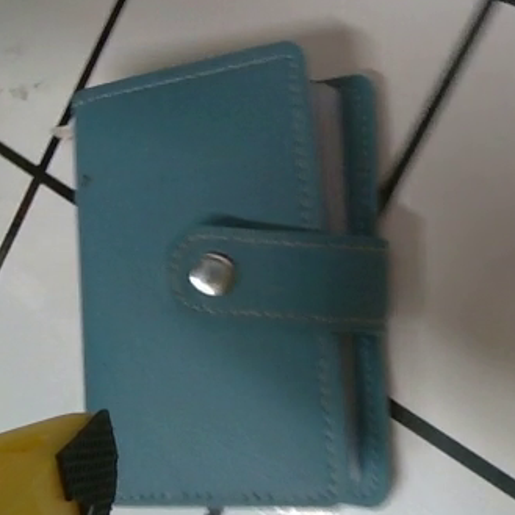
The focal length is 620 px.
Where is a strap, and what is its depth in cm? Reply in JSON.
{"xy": [284, 277], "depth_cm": 13.7}
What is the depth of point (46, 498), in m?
0.073
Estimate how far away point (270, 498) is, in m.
0.137
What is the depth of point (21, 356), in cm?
18.8
